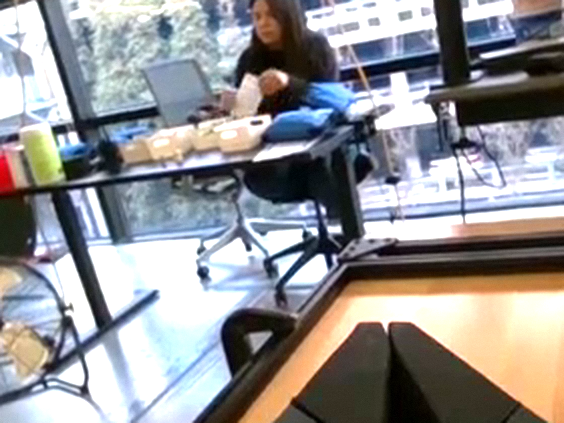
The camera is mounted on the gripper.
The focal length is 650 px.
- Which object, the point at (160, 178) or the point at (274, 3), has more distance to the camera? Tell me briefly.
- Probably the point at (274, 3).
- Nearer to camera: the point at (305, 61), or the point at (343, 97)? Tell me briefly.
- Looks like the point at (343, 97).
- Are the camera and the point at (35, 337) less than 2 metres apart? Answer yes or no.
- No
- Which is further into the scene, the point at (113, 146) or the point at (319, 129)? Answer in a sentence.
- My answer is the point at (113, 146).
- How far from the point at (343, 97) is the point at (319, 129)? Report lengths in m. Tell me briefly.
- Looks like 0.3 metres.
